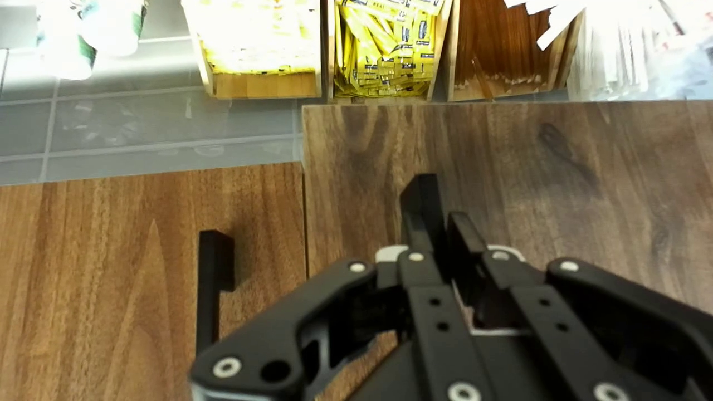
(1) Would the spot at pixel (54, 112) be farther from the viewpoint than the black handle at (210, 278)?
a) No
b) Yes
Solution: b
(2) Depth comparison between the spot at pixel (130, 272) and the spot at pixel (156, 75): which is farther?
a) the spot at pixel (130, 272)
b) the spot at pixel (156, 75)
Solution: b
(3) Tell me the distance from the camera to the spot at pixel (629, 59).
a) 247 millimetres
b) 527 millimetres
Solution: b
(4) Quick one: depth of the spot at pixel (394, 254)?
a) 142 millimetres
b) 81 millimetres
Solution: a
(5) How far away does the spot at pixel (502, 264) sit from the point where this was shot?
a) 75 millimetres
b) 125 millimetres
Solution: b
